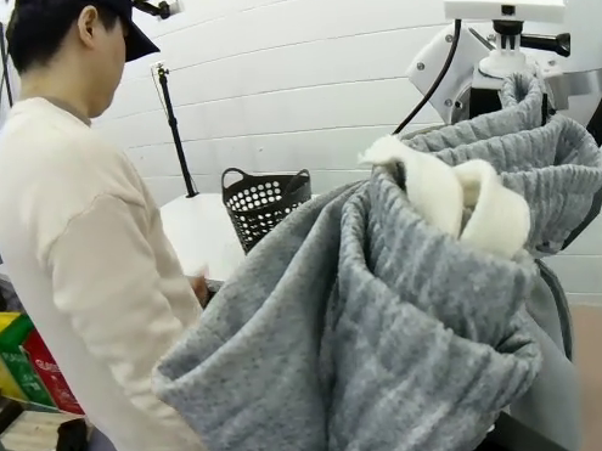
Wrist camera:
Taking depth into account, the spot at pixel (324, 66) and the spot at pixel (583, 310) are 1.40 m apart.
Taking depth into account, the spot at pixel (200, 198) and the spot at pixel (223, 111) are 0.53 m apart.
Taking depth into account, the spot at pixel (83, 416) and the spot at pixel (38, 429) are 0.30 m apart.
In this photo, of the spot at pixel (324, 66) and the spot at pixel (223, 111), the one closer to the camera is the spot at pixel (324, 66).
